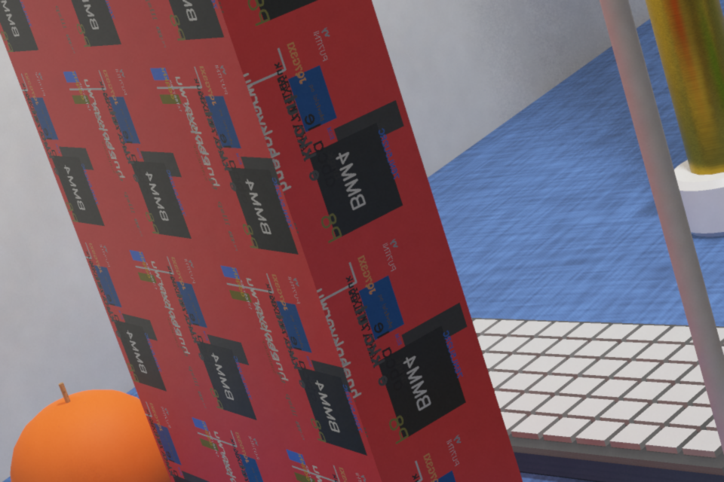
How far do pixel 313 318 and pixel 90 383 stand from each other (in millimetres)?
478

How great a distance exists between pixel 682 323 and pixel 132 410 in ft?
0.944

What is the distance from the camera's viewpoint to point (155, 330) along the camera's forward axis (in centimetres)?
67.9

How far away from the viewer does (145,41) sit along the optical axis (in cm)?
57.5

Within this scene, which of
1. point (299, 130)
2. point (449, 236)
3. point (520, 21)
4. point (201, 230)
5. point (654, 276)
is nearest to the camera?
point (299, 130)

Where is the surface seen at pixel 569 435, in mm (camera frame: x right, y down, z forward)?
(92, 87, 736)

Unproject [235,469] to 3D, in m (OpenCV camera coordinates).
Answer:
(-0.051, 0.093, 0.672)

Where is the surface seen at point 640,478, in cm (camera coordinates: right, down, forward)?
(11.8, 10.1, 70.1)

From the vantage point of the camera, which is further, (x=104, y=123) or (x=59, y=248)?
(x=59, y=248)

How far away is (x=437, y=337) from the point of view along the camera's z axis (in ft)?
1.899

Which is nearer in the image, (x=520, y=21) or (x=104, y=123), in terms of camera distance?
(x=104, y=123)

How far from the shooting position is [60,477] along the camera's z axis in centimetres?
77.8

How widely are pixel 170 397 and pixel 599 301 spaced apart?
316 millimetres

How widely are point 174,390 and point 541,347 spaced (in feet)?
0.753

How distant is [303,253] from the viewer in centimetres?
54.6

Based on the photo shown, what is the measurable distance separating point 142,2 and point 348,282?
0.391 feet

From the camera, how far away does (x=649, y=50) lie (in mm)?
1469

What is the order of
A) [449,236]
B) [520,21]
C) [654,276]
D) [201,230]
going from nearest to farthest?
[201,230] → [654,276] → [449,236] → [520,21]

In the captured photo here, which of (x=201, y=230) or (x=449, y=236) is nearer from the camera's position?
(x=201, y=230)

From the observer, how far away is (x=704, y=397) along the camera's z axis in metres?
0.730

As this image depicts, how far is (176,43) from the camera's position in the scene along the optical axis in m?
0.557

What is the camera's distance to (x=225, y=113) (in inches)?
21.64

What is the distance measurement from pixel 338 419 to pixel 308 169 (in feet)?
0.303
